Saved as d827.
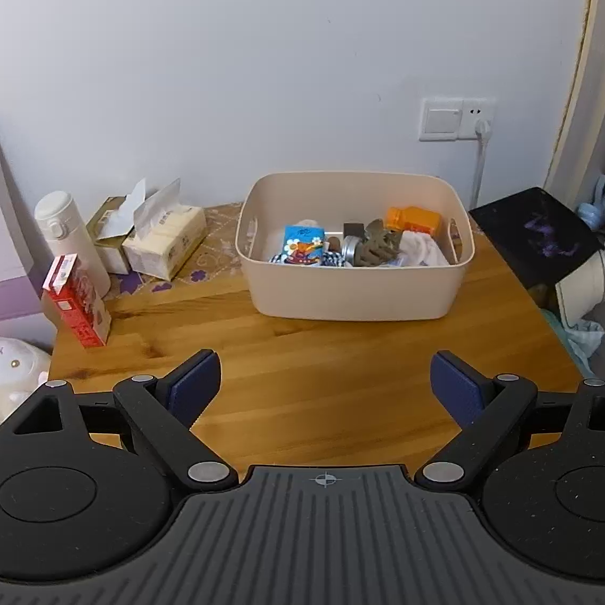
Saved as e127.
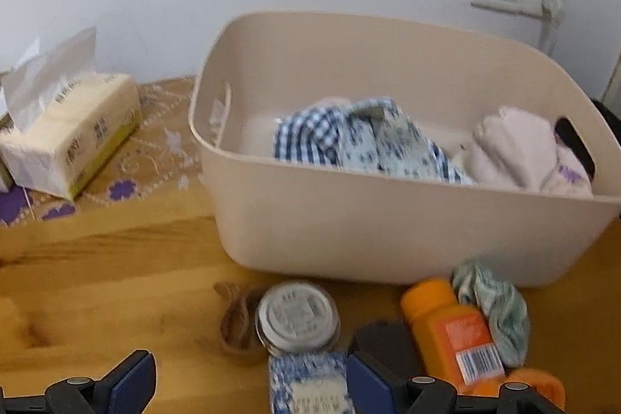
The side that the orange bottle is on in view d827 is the right.
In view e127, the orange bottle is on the right.
